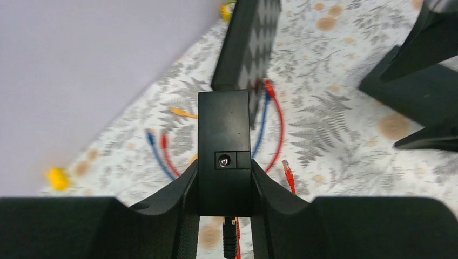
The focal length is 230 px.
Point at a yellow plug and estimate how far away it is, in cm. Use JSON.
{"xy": [56, 175], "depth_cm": 52.9}
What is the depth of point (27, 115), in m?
0.43
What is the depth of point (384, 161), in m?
0.38
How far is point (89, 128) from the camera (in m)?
0.54
